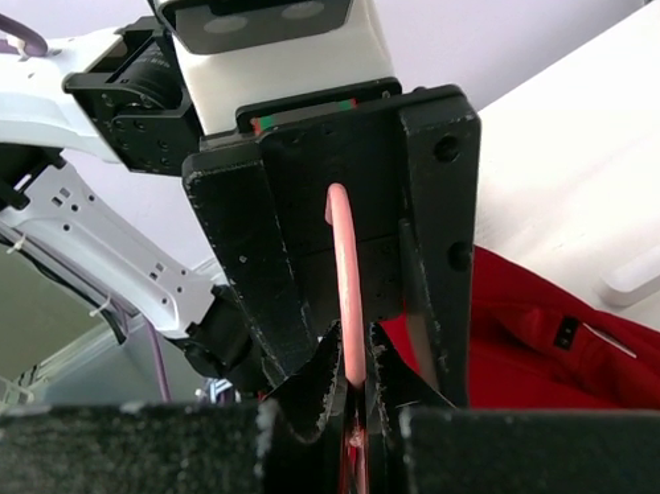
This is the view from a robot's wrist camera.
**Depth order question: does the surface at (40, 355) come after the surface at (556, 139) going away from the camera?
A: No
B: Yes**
B

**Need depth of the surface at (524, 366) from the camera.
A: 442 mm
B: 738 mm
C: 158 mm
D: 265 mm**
A

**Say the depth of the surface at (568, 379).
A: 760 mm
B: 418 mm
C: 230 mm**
B

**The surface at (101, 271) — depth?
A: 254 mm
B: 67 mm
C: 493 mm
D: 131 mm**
C

